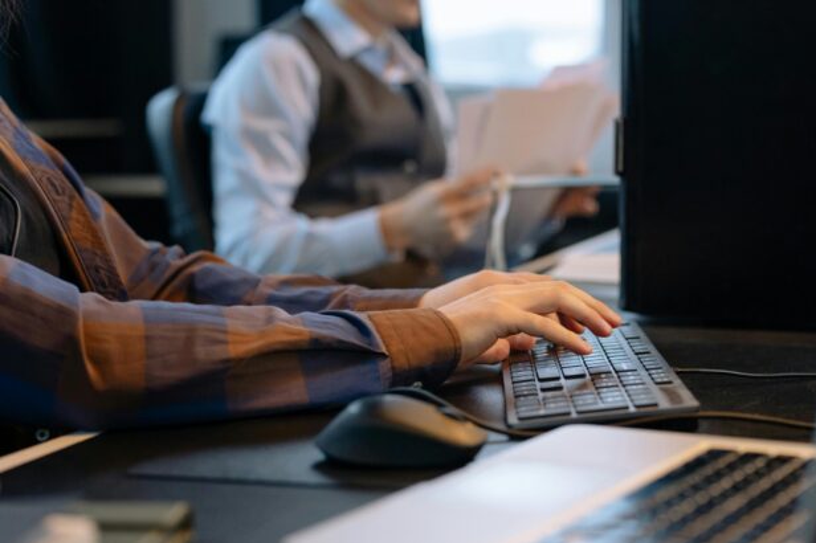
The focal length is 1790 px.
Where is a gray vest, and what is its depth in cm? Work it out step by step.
Location: (363, 133)
Opposite edges: (297, 11), (392, 199)
Size in pixels = √((392 - 297)² + (199 - 11)²) = 211 px
Real size ≈ 32.4 cm
Distance = focal length · real size / size in pixels = 1790 · 32.4 / 211 = 274.9 cm
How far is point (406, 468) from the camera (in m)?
1.110
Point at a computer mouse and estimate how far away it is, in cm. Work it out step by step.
Location: (400, 435)
Opposite edges: (318, 433), (486, 437)
Size in pixels = √((486 - 318)² + (437 - 433)²) = 168 px
Real size ≈ 10.4 cm
Distance = focal length · real size / size in pixels = 1790 · 10.4 / 168 = 110.8 cm
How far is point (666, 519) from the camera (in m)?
0.953
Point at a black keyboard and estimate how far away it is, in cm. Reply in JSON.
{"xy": [688, 521], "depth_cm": 95.2}
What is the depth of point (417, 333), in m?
1.284
